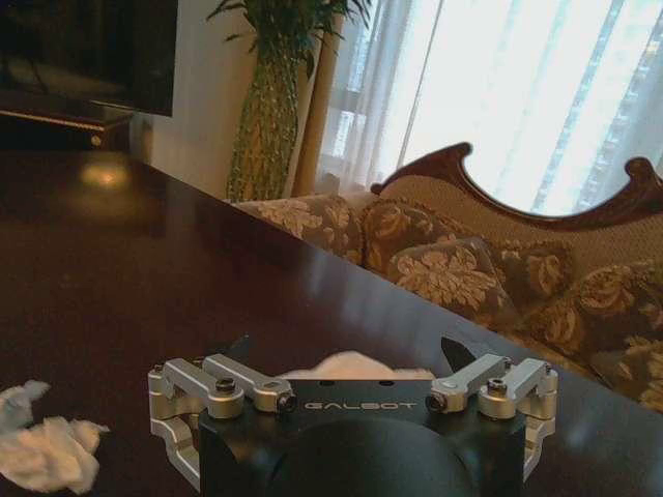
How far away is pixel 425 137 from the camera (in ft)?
7.11

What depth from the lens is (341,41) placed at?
7.665ft

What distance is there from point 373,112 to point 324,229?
127.7 cm

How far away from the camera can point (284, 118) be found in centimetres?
187.3

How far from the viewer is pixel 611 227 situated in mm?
1245

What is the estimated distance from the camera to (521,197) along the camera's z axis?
6.323ft

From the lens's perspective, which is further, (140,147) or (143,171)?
(140,147)

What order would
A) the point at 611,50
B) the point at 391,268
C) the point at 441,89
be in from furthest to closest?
the point at 441,89
the point at 611,50
the point at 391,268

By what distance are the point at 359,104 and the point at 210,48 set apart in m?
0.93

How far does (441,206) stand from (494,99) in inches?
31.30

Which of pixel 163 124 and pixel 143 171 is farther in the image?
pixel 163 124

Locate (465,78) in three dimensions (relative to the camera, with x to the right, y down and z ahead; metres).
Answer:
(0.681, -0.853, 1.987)

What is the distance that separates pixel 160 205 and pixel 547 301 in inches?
43.75

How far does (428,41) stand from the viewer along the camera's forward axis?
2.07m

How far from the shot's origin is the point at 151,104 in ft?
6.73

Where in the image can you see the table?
[125, 269]

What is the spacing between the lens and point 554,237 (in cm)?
130.0

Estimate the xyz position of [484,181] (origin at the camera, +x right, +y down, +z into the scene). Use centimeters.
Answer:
(78.0, -34.5, 201.3)
